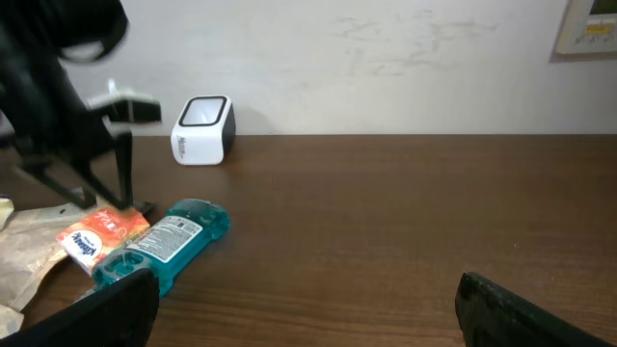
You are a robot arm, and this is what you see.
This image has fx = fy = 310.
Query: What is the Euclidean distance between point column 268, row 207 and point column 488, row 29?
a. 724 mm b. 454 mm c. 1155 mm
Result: b.
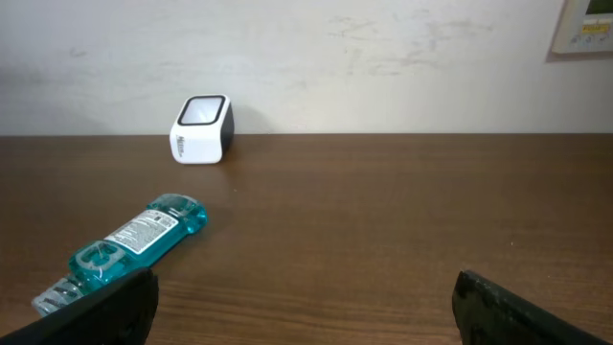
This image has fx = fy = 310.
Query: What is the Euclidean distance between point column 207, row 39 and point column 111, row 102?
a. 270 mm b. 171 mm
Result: a.
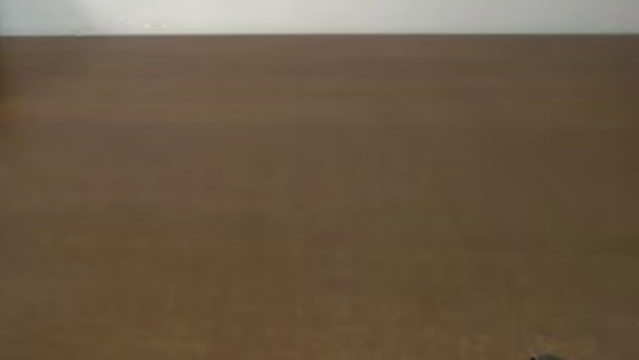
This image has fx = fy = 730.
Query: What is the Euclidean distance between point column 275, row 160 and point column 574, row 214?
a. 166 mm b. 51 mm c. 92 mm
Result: a.
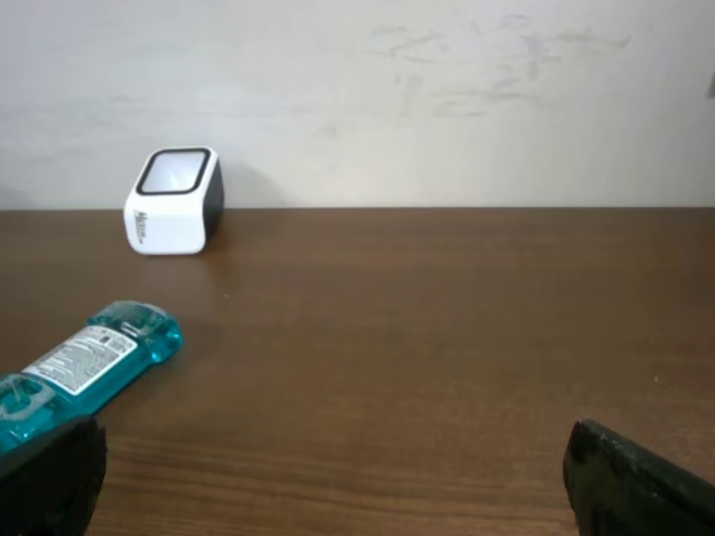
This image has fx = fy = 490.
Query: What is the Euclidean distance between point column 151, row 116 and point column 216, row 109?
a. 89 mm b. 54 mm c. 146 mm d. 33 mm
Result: a.
